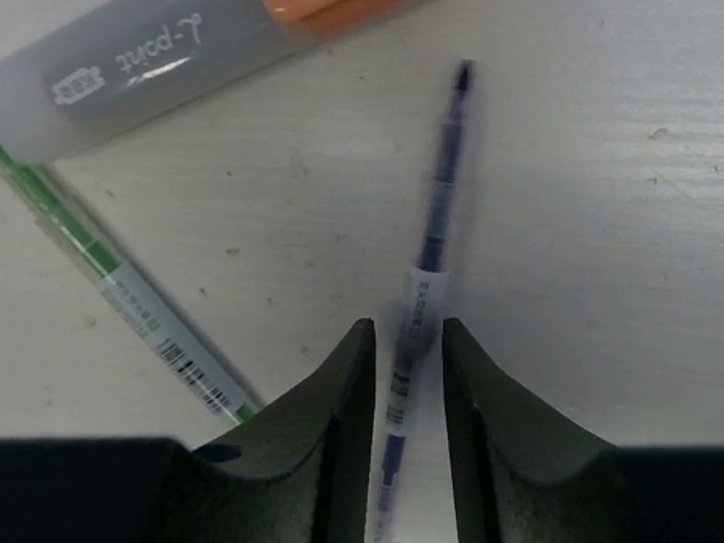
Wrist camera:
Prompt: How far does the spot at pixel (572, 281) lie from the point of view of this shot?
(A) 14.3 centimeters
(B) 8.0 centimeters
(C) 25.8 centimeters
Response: A

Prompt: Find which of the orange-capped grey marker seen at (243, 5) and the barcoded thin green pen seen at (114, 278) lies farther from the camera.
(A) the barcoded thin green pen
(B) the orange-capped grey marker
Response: A

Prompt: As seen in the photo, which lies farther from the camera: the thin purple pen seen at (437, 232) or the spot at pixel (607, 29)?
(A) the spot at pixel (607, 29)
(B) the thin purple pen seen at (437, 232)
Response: B

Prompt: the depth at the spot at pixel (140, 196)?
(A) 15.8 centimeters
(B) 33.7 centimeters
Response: A

